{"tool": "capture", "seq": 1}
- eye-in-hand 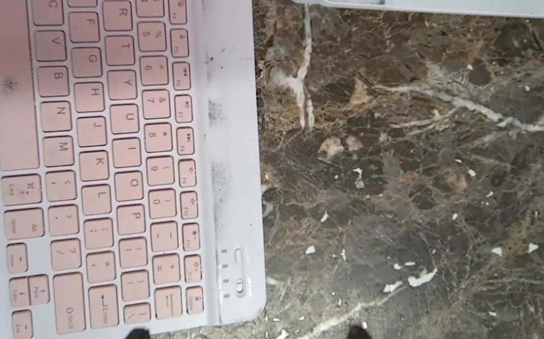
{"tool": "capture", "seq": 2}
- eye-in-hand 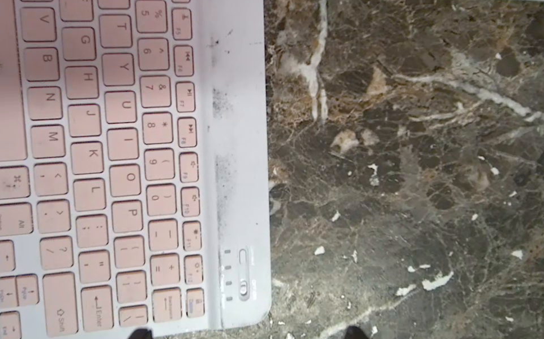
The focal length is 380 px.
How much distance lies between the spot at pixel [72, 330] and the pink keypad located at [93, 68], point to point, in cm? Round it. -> 13 cm
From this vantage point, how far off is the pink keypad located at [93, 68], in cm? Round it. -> 18 cm
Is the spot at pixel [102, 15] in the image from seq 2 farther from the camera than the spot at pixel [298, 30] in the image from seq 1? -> no
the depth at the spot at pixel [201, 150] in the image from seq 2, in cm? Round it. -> 20 cm
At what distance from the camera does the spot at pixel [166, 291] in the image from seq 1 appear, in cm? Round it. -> 22 cm
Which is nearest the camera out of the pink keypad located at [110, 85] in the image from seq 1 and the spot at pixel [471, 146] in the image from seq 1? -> the pink keypad located at [110, 85] in the image from seq 1
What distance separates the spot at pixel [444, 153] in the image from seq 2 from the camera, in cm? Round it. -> 24 cm
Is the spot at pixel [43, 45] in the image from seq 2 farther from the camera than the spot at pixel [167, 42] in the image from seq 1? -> no
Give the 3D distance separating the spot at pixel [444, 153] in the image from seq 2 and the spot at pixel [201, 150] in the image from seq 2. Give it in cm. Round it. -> 14 cm
